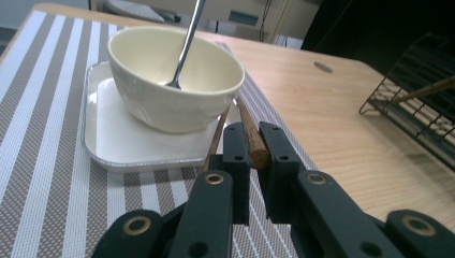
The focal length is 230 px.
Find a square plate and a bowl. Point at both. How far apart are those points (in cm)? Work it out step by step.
Square plate: at (130, 147), depth ≈ 19.8 cm
Bowl: at (179, 111), depth ≈ 18.3 cm
Gap across the image ≈ 5.4 cm
Depth gap = 19.8 - 18.3 = 1.5 cm
Straight-line distance = √(gap across the image² + depth gap²) = √(5.4² + 1.5²) = 5.6 cm
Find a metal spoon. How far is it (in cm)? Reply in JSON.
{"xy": [182, 57], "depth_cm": 24.2}
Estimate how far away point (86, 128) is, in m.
0.181
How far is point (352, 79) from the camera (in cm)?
55.2
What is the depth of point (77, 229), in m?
0.142
